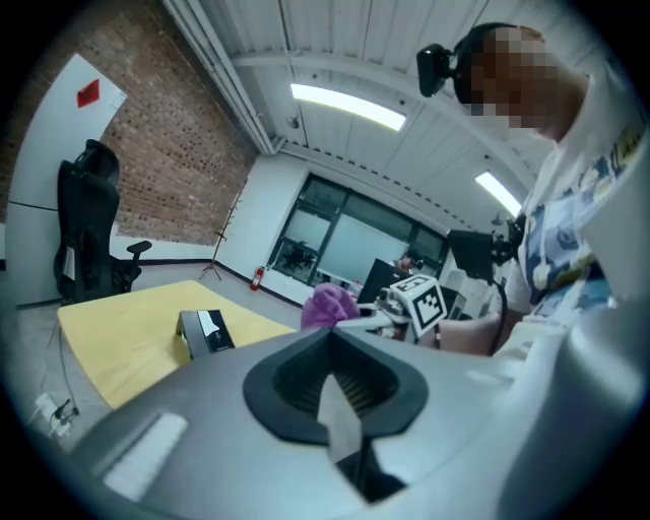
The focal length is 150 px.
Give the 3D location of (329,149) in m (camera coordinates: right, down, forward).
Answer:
(0.067, -1.896, 2.433)

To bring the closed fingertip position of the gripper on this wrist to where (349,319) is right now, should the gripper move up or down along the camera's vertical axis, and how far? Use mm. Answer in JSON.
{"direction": "down", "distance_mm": 48}

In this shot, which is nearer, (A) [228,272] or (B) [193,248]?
(B) [193,248]

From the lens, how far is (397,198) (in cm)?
263.4

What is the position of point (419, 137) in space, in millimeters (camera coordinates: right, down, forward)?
(1129, -1418, 1399)

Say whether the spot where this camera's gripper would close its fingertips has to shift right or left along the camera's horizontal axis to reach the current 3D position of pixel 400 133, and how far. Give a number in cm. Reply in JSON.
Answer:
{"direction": "right", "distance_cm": 91.5}

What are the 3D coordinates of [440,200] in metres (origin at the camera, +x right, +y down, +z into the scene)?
(2.131, -1.024, 2.384)

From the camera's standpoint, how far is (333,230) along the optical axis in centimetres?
304.1

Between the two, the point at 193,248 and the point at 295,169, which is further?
the point at 295,169

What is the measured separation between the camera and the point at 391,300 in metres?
0.237

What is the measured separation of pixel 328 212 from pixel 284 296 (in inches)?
72.85

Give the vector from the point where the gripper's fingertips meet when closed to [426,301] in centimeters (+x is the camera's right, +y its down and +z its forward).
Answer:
(13.5, 1.2, 8.1)

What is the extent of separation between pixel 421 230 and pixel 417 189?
999 mm

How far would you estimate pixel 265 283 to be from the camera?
2.748 m

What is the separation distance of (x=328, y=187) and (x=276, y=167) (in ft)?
3.753

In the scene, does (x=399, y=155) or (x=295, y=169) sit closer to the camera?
(x=399, y=155)

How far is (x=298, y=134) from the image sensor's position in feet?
7.568

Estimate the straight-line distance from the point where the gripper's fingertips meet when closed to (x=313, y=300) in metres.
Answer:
0.118

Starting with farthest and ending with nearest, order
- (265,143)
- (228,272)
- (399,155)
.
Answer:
(228,272)
(265,143)
(399,155)

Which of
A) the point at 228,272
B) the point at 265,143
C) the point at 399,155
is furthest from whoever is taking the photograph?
the point at 228,272

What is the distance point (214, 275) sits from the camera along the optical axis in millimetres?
2244

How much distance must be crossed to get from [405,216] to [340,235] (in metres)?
1.501

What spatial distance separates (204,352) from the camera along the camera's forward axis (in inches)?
9.96

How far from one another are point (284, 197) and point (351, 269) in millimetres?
1924

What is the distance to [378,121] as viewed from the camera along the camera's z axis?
1.174 m

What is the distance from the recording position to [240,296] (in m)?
2.078

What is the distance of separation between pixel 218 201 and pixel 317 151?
80.11 inches
